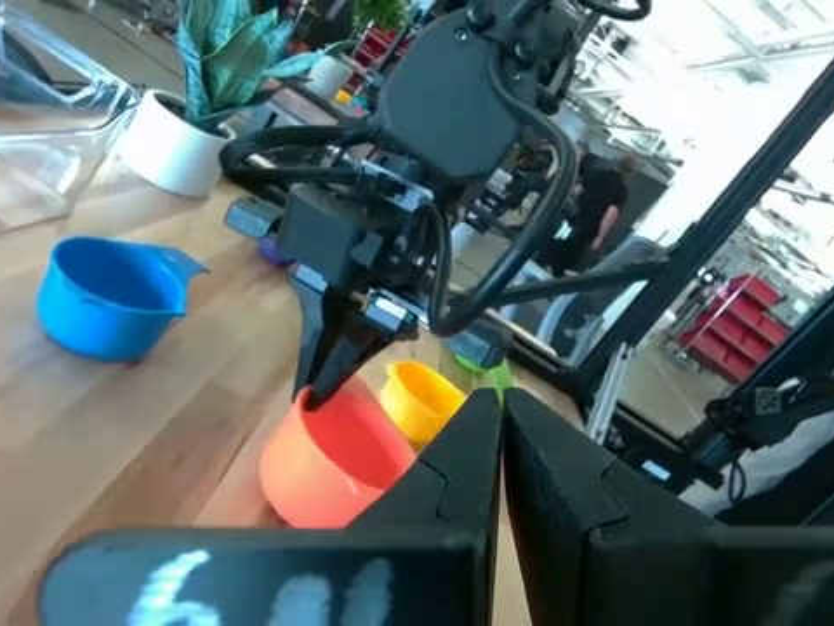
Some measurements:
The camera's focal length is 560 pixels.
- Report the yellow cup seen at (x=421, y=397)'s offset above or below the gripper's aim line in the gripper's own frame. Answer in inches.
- 7.1 inches down
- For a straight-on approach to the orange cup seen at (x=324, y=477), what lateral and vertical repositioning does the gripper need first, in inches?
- 3.0 inches left, 4.7 inches down
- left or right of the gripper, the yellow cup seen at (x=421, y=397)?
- left
